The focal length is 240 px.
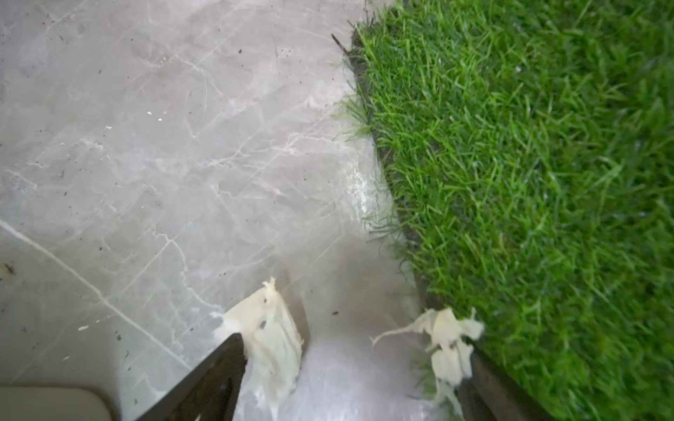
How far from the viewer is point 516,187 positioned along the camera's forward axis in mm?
104

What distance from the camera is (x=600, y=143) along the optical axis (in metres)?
0.102

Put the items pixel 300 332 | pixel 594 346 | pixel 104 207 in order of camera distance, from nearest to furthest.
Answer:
pixel 594 346 < pixel 300 332 < pixel 104 207

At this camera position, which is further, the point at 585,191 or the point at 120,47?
the point at 120,47

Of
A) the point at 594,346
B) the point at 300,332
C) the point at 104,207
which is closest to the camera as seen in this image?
the point at 594,346

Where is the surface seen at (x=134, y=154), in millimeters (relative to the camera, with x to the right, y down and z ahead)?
(-134, -34, 152)

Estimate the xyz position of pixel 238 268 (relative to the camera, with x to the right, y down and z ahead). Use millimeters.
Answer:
(-60, 30, 134)

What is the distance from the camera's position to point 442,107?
113mm

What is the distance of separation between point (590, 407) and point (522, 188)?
0.260ft

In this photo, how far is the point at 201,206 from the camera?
0.142 meters

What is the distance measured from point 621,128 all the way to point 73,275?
0.295 metres

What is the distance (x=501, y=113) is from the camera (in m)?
0.109

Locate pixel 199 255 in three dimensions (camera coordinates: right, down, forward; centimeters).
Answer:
(-8.4, 2.4, 13.8)

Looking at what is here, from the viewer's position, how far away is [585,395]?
3.44 inches

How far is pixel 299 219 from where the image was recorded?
0.135 m

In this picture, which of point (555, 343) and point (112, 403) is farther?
point (112, 403)

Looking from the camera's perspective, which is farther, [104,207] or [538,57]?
[104,207]

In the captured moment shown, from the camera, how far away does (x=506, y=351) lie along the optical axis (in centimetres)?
9.4

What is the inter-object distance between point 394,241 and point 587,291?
79 mm

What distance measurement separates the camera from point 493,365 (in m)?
0.077

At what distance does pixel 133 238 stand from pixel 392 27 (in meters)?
0.188

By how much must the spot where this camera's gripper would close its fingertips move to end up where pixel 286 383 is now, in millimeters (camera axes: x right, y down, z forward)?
(-29, 28, 21)

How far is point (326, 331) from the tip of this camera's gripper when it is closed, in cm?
3.2

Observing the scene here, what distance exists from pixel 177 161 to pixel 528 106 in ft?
0.632

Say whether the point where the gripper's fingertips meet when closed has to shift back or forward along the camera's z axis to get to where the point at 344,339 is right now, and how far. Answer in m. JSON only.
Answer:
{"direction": "forward", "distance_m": 0.028}

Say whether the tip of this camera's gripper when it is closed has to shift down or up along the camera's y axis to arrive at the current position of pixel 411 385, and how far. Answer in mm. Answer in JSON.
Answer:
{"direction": "down", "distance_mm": 29}

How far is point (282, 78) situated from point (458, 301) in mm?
151
